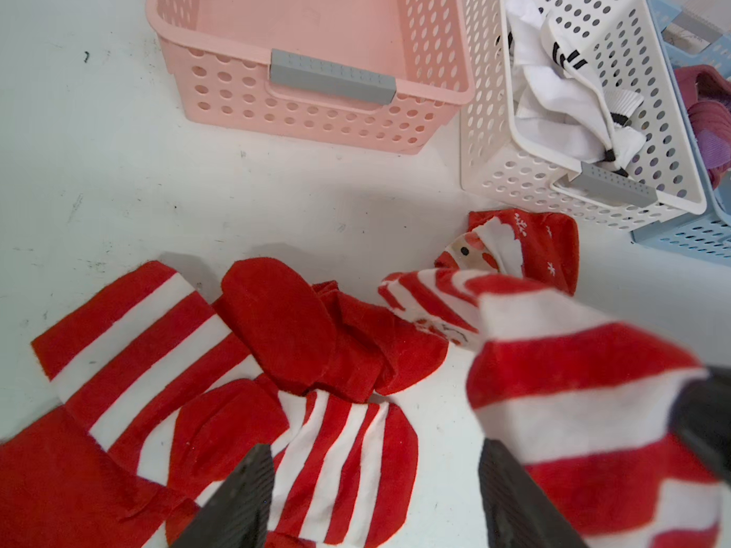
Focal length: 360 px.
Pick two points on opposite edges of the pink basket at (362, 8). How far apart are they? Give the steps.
Physical size ≈ 20.8 cm
Edges: (162, 50), (467, 50)
Apparent size = 467 - 162 = 305 px
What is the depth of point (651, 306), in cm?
37.2
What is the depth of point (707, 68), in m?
0.45
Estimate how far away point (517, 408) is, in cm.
9.6
